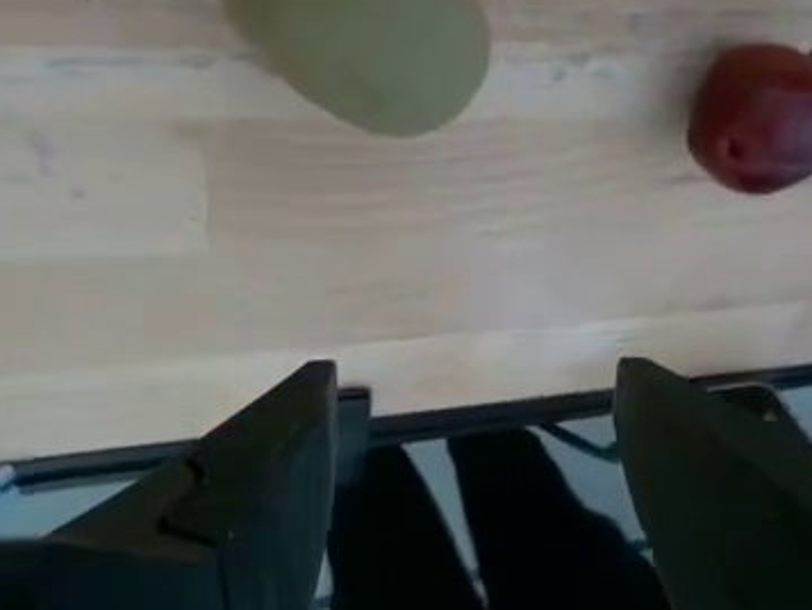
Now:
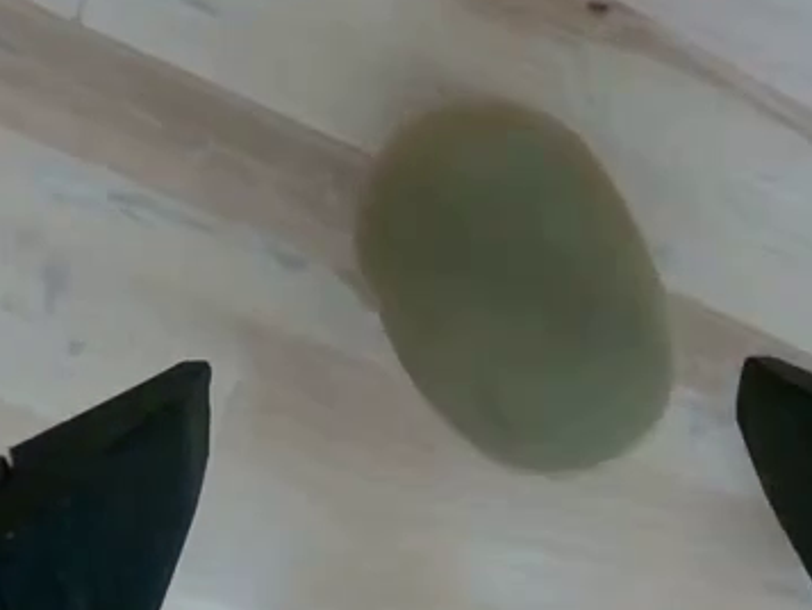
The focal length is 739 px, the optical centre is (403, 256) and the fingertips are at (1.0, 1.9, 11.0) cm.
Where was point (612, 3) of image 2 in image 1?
out of view
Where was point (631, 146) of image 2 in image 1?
out of view
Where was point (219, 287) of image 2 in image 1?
[157, 105]
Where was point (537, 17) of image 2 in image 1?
out of view
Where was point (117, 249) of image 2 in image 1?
[72, 105]
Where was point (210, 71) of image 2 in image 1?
out of view
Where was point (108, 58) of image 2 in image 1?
out of view
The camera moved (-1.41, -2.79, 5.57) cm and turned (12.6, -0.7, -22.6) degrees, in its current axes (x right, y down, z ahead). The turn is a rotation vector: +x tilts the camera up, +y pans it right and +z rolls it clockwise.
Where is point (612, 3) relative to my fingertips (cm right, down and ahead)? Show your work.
Match in image 1: out of view, so can't triangulate
Depth by eye ≈ 13.8 cm
Right of the camera = (x - centre x) · depth / focal length = (612 - 403) · 13.8 / 739 = 3.9 cm
Down from the camera = (y - centre y) · depth / focal length = (3 - 256) · 13.8 / 739 = -4.7 cm
Offset = (right, down, depth) - fingertips = (3.9, -4.7, 13.8) - (1.0, 1.9, 11.0) = (2.9, -6.6, 2.8) cm
Between the fingers? no
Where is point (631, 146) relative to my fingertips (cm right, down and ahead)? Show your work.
Match in image 1: out of view, so can't triangulate
Depth by eye ≈ 15.2 cm
Right of the camera = (x - centre x) · depth / focal length = (631 - 403) · 15.2 / 739 = 4.7 cm
Down from the camera = (y - centre y) · depth / focal length = (146 - 256) · 15.2 / 739 = -2.3 cm
Offset = (right, down, depth) - fingertips = (4.7, -2.3, 15.2) - (1.0, 1.9, 11.0) = (3.7, -4.2, 4.2) cm
Between the fingers? no
